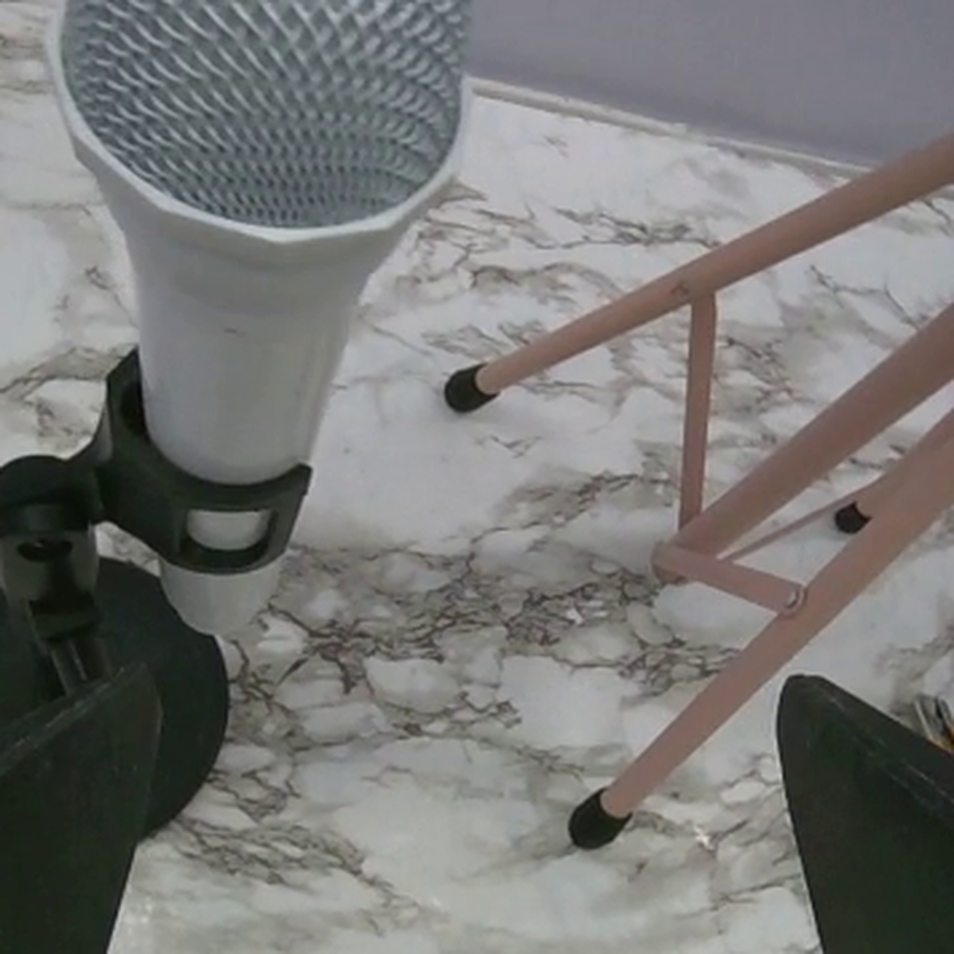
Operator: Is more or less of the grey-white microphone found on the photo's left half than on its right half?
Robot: more
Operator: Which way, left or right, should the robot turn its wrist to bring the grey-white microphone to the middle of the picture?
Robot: left
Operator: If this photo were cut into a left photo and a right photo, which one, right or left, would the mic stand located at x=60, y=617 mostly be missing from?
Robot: right
